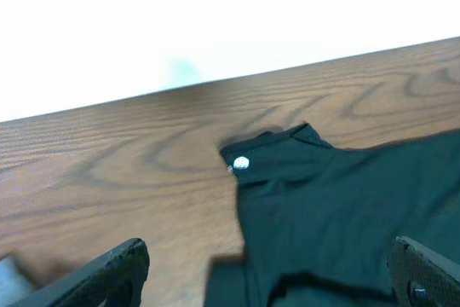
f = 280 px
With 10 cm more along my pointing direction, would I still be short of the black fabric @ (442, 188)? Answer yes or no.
yes
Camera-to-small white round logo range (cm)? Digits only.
37.5
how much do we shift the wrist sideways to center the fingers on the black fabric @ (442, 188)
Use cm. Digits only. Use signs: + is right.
+28.0
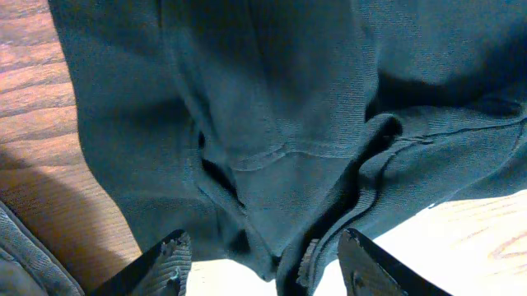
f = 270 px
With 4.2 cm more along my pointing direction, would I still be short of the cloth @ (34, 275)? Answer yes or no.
yes
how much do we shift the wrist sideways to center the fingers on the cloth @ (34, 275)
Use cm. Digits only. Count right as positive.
-15.9
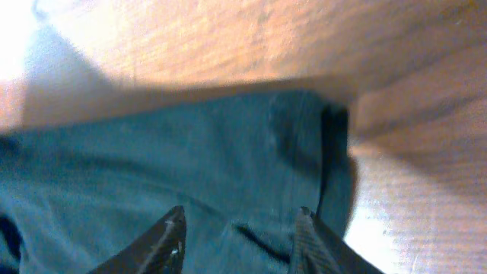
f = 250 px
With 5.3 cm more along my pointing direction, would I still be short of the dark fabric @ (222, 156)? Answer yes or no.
yes
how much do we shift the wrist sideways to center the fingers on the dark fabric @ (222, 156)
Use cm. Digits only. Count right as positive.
-1.4
